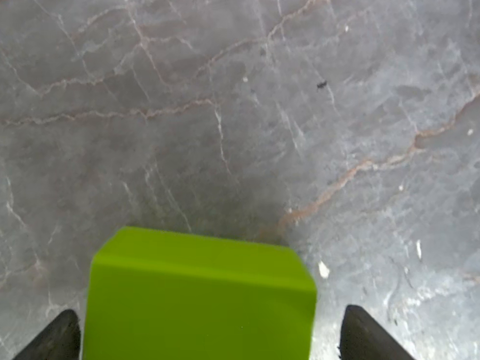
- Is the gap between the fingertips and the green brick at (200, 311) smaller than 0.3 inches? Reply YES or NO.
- NO
